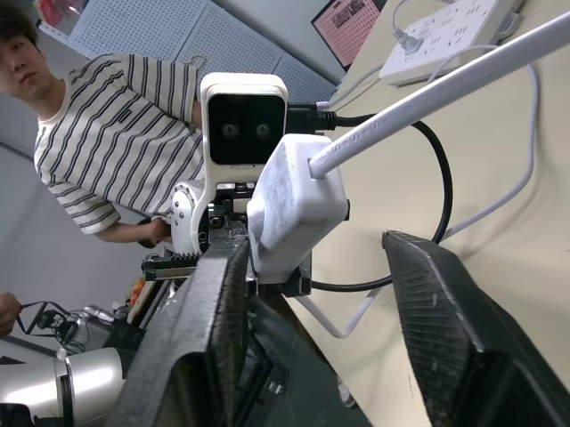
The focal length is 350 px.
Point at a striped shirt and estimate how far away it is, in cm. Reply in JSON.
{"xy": [117, 133], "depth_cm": 99.8}
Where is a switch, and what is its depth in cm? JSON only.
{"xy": [293, 200], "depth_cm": 8.2}
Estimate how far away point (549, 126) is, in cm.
26.6
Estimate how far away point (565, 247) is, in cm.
21.8
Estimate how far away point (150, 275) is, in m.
0.21
